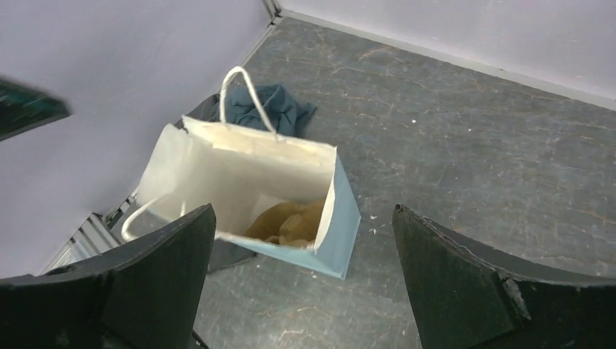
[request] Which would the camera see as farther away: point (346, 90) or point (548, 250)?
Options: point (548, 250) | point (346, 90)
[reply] point (346, 90)
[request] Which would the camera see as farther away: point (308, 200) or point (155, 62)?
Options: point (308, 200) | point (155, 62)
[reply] point (155, 62)
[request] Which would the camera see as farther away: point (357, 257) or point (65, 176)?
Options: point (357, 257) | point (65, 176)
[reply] point (65, 176)
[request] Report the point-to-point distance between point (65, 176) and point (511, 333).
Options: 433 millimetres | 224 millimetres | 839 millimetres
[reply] 839 millimetres
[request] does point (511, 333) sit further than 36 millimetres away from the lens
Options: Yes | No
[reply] Yes
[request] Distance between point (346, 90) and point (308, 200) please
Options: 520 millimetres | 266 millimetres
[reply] 266 millimetres
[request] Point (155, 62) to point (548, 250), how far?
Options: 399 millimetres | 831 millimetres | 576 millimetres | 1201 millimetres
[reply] 831 millimetres
